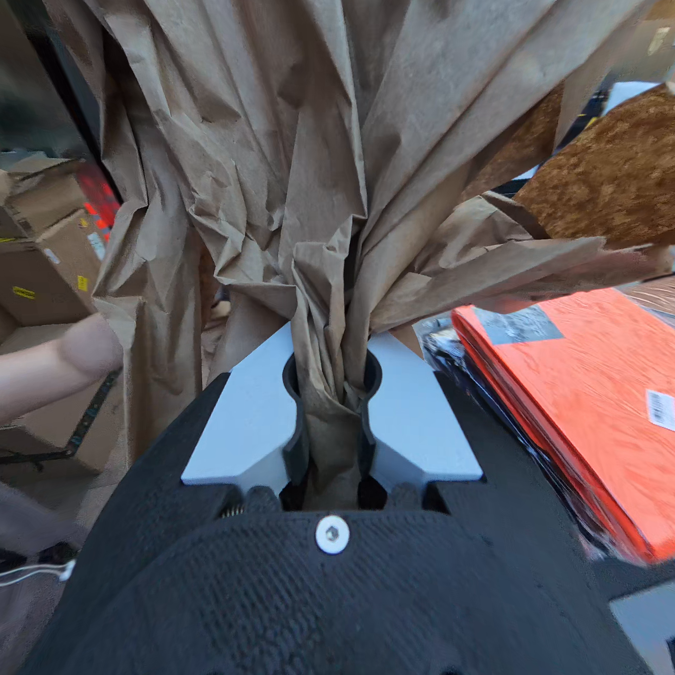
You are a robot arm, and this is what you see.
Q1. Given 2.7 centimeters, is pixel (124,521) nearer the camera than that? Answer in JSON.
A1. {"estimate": false}

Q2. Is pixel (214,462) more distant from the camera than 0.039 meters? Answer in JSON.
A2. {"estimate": true}

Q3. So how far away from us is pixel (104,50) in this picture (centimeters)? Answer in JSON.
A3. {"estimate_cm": 11.6}

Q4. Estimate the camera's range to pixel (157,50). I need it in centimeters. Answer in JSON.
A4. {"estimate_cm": 8.8}

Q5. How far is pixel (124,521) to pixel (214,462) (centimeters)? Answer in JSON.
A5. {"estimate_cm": 1.8}

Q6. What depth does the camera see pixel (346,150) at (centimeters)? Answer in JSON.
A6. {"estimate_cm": 8.9}

